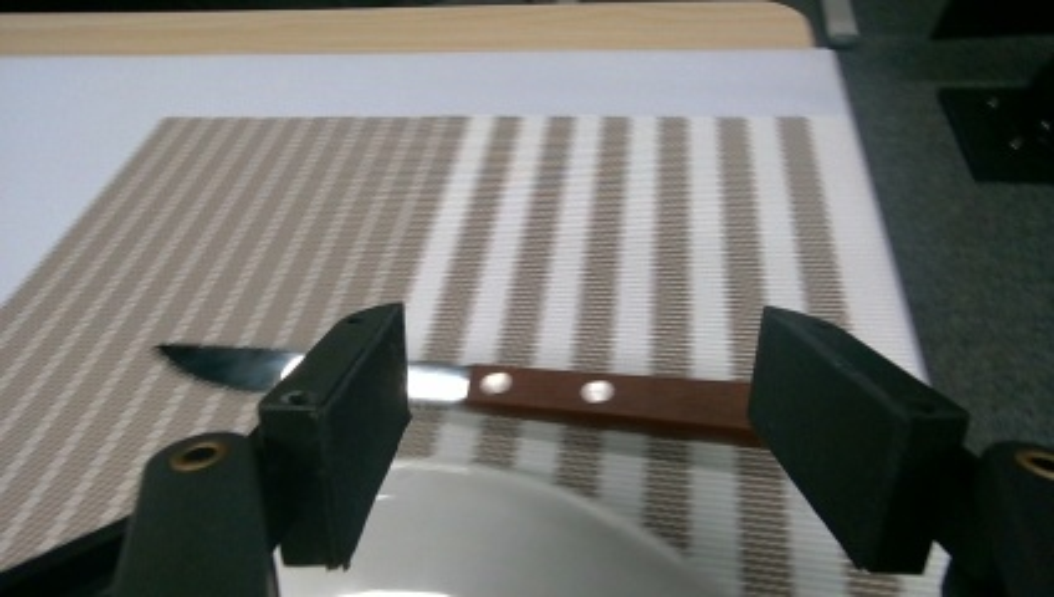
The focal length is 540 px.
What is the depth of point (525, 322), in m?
0.170
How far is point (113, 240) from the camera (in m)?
0.211
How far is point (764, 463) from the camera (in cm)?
13.5
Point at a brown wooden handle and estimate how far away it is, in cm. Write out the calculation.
Position in the image: (674, 406)
Endpoints: (612, 426), (618, 376)
Apparent size = √((618 − 612)² + (426 − 376)²) = 50 px
Physical size ≈ 1.3 cm
Depth = focal length × physical size ÷ apparent size = 540 × 1.3 ÷ 50 = 14.0 cm
